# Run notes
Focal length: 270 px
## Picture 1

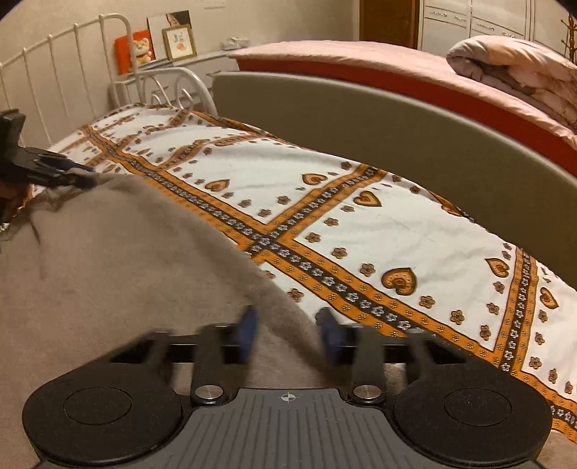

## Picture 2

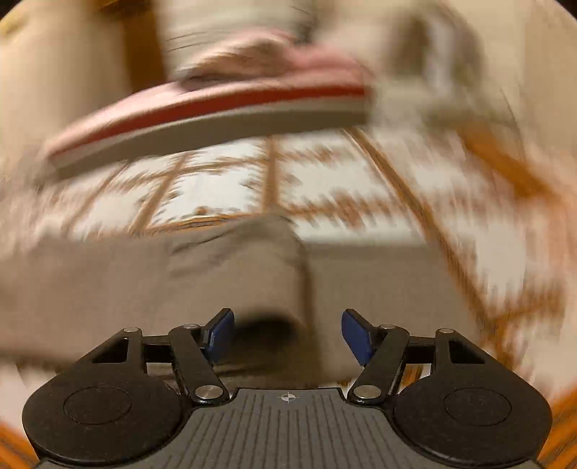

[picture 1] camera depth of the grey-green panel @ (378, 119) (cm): 70
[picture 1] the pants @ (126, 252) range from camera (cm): 20
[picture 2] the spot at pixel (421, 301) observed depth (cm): 20
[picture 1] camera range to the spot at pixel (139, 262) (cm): 19
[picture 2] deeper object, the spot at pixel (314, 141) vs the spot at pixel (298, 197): spot at pixel (314, 141)
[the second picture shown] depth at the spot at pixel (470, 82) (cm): 75
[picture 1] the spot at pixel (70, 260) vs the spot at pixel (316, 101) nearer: spot at pixel (70, 260)
